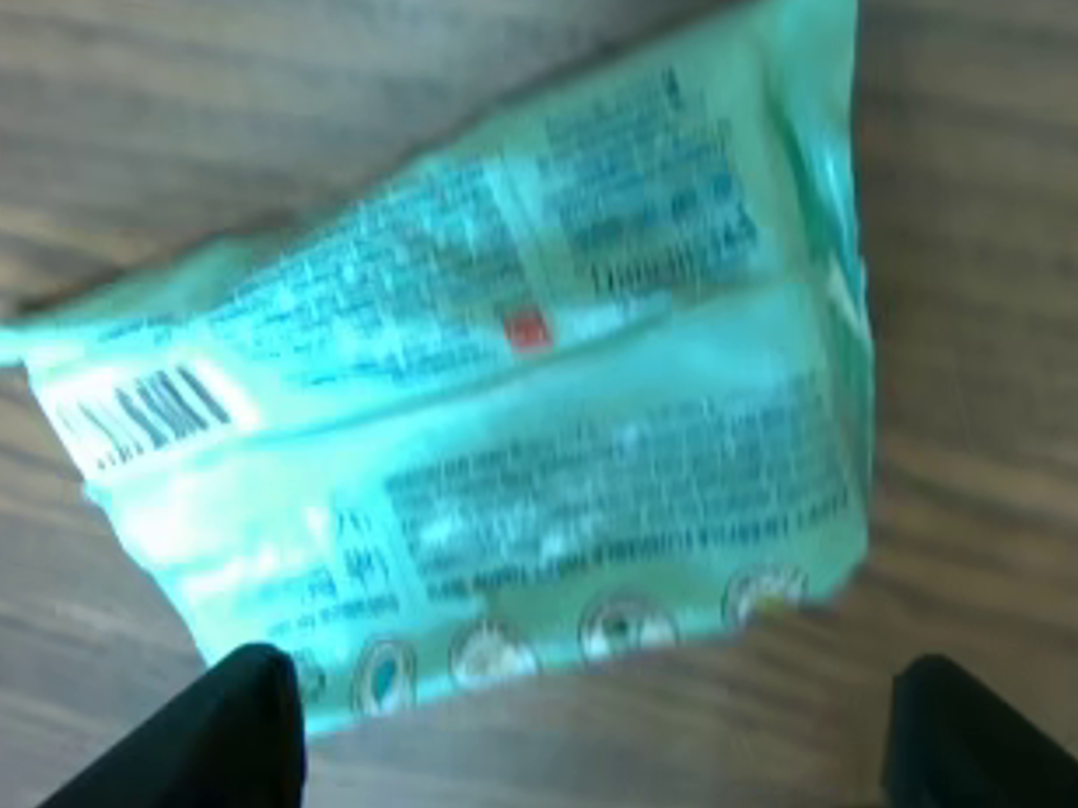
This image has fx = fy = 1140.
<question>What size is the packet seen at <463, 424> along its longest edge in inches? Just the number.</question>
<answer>4.2</answer>
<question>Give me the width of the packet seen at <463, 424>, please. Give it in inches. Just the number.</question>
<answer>2.8</answer>
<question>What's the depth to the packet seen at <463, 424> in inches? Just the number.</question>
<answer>5.8</answer>
